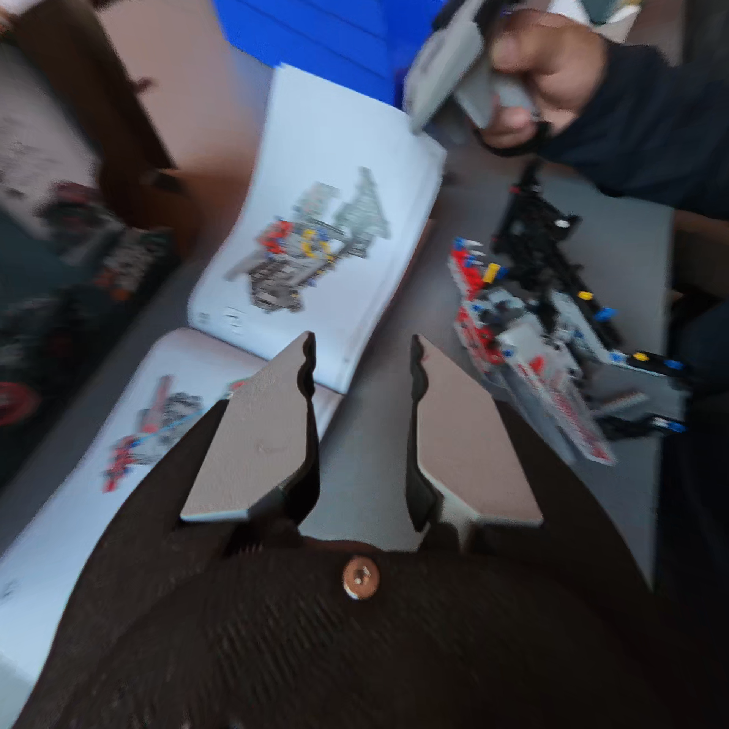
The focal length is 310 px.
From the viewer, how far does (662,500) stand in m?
0.25

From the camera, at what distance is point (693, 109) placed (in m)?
0.26

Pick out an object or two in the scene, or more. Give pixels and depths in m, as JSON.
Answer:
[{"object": "part-built lego model", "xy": [532, 339], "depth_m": 0.184}, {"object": "blue bin", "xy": [316, 35], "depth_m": 0.306}, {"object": "grey table", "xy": [631, 236], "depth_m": 0.293}, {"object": "open instruction booklet", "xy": [316, 220], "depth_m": 0.219}]

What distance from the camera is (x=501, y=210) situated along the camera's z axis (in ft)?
0.98

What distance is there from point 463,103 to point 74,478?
1.132 ft

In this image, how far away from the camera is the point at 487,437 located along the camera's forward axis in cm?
8.0

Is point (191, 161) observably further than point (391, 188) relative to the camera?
Yes

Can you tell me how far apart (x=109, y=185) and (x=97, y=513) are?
0.851 ft

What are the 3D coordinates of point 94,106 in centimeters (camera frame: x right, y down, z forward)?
(-20.3, -19.4, 23.0)

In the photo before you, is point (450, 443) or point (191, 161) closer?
point (450, 443)

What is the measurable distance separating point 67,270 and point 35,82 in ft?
0.28

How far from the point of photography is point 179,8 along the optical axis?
17.05 inches

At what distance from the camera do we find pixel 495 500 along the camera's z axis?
6.5cm

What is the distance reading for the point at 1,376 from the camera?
16.3cm

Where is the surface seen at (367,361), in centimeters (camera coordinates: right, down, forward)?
(0.2, -0.2, 22.9)

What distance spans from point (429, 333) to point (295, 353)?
0.489 feet

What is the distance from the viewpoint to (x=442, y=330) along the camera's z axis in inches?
9.54

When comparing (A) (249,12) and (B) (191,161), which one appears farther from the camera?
(A) (249,12)
